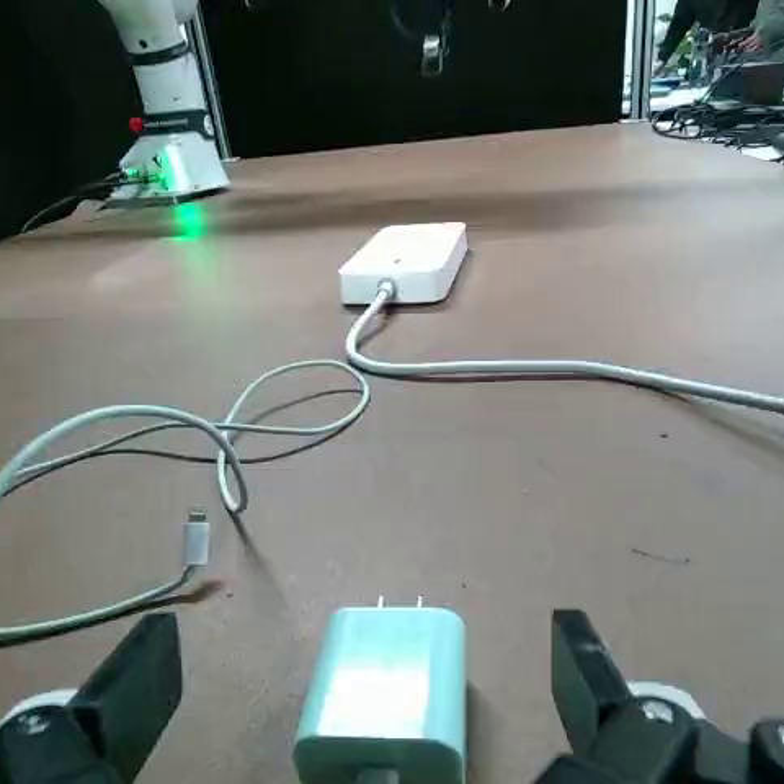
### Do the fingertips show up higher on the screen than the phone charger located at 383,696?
yes

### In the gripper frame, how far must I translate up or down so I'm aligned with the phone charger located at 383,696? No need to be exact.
down 23 mm

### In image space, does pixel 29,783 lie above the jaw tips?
no

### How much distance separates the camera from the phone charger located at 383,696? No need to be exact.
161 mm

